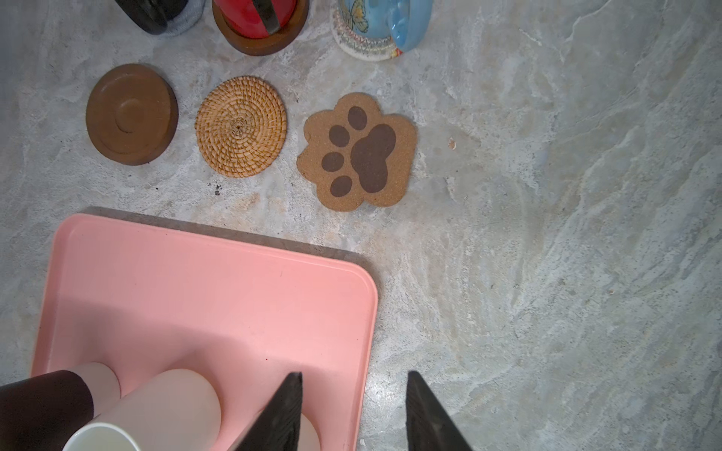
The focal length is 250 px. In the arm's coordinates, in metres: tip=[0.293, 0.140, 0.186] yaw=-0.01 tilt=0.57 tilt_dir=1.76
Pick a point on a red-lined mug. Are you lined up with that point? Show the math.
Red-lined mug: at (267, 17)
Going straight down, the gripper lands at: (366, 309)
Gap right in the image ≈ -0.079 m
Gap up in the image ≈ 0.245 m
Image right, in the arm's axes = (cos(yaw), sin(yaw)) = (cos(-0.01), sin(-0.01)) = (1.000, -0.010)
Image up, in the arm's axes = (-sin(yaw), cos(yaw)) = (0.010, 1.000)
Move = gap right * image right + gap up * image up = -0.079 * (1.000, -0.010) + 0.245 * (0.010, 1.000) = (-0.077, 0.246) m
New position = tip + move = (0.293, 0.140) + (-0.077, 0.246) = (0.216, 0.386) m
Length of the move = sqrt((-0.077)^2 + 0.246^2) = 0.258 m
Lined up (within 0.02 m)? 0.258 >= 0.02, so no
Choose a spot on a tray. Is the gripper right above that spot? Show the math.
Tray: at (159, 299)
Going straight down, the gripper lands at: (366, 309)
Gap right in the image ≈ -0.239 m
Gap up in the image ≈ 0.010 m
Image right, in the arm's axes = (cos(yaw), sin(yaw)) = (cos(-0.01), sin(-0.01)) = (1.000, -0.010)
Image up, in the arm's axes = (-sin(yaw), cos(yaw)) = (0.010, 1.000)
Move = gap right * image right + gap up * image up = -0.239 * (1.000, -0.010) + 0.010 * (0.010, 1.000) = (-0.239, 0.012) m
New position = tip + move = (0.293, 0.140) + (-0.239, 0.012) = (0.054, 0.152) m
Length of the move = sqrt((-0.239)^2 + 0.012^2) = 0.239 m
Lined up (within 0.02 m)? 0.239 >= 0.02, so no
